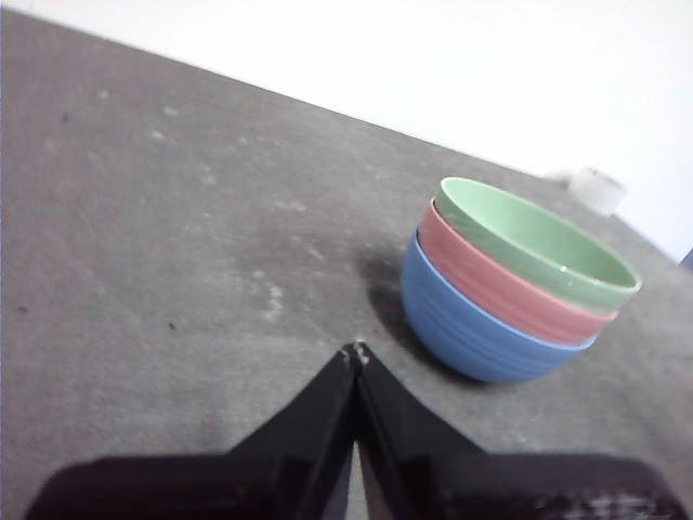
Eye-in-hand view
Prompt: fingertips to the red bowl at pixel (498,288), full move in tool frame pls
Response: Right by 8.5 cm, down by 4.6 cm, forward by 15.3 cm.

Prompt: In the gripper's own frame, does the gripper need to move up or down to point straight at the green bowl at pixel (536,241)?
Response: Down.

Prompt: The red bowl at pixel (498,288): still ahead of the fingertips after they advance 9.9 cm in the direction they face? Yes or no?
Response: Yes.

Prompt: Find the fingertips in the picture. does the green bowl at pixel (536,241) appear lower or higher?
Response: Higher.

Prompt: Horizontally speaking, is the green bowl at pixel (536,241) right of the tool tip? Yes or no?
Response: Yes.

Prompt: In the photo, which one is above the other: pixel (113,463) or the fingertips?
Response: The fingertips.

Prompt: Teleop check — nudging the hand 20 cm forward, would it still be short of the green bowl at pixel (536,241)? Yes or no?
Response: Yes.

